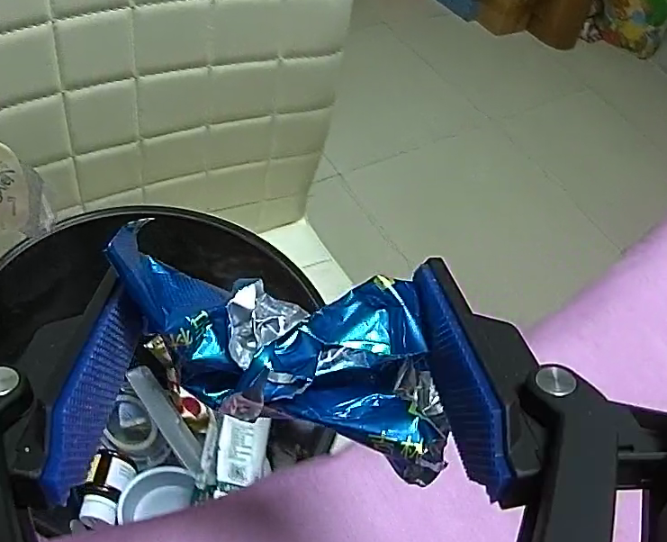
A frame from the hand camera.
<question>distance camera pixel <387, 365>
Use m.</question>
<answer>0.109</answer>
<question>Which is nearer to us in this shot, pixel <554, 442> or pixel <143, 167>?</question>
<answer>pixel <554, 442></answer>
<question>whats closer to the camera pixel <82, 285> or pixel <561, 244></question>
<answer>pixel <82, 285></answer>
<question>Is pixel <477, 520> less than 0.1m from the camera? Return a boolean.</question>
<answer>False</answer>
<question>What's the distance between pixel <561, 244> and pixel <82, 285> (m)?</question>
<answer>1.266</answer>
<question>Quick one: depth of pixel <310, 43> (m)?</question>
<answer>0.450</answer>
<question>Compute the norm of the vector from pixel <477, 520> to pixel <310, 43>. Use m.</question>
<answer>0.393</answer>
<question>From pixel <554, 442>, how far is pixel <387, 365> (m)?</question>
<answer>0.044</answer>
